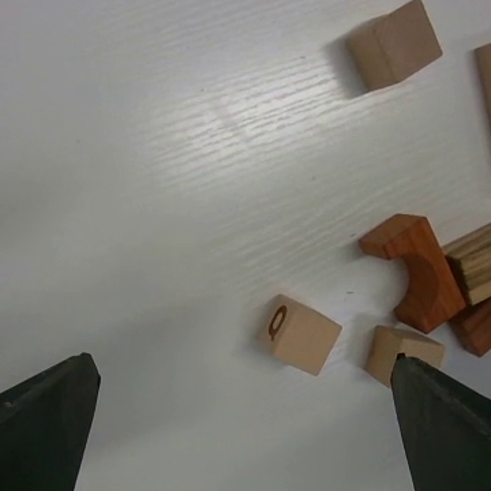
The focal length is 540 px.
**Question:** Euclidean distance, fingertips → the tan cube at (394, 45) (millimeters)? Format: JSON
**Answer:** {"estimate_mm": 191}

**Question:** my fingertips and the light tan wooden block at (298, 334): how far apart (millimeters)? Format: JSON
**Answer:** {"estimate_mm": 128}

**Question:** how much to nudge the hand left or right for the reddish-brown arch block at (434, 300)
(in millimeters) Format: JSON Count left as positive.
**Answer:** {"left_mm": -101}

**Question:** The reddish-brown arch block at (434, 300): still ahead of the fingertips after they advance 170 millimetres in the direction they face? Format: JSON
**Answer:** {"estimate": false}

